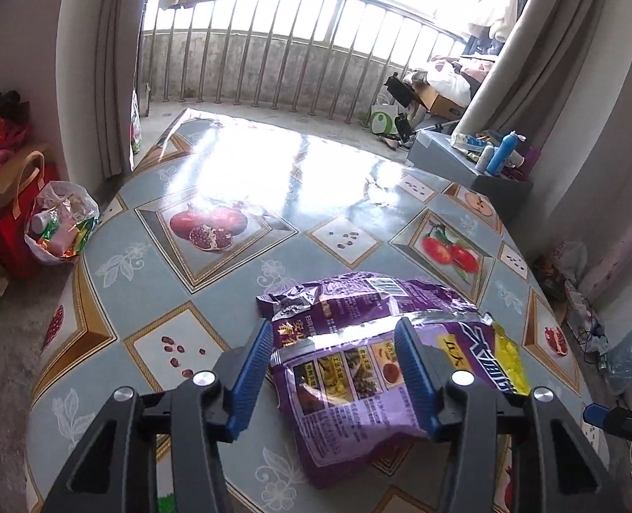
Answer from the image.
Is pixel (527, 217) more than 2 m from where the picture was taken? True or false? False
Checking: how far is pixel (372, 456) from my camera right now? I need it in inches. 5.2 in
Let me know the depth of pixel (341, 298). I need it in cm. 21.5 cm
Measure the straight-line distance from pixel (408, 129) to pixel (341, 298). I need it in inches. 59.8 in
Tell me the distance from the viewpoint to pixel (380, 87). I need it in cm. 187.8 cm
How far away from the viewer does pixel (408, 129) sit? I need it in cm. 143.9 cm
